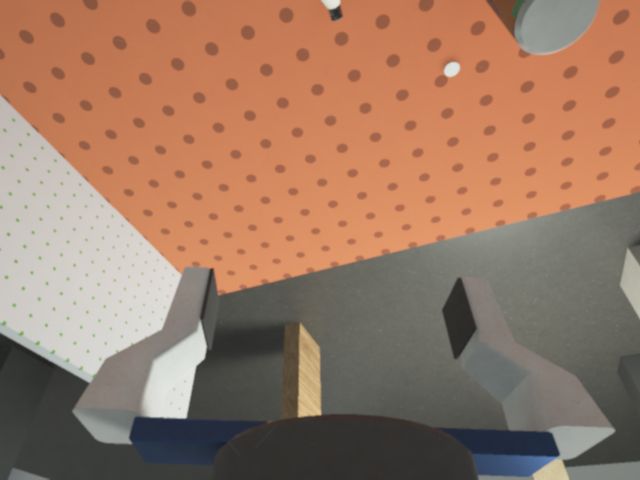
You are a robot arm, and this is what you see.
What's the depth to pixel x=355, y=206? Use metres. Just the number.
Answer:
0.70
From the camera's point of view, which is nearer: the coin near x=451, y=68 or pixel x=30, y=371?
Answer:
coin near x=451, y=68
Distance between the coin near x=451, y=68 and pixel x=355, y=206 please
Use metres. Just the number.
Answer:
0.25
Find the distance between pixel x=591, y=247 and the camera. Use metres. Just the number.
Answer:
1.72
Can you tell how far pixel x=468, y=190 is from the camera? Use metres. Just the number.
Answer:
0.68
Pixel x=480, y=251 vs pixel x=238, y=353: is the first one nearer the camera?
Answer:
yep
